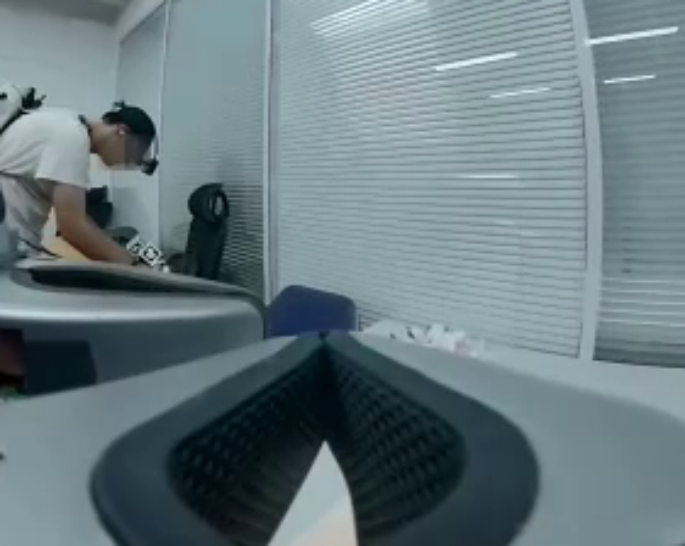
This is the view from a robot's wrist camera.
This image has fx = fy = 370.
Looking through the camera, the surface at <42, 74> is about 7.1 feet away.
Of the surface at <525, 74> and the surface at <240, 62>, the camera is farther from the surface at <240, 62>.
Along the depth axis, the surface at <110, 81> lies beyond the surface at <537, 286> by 5.7 feet.
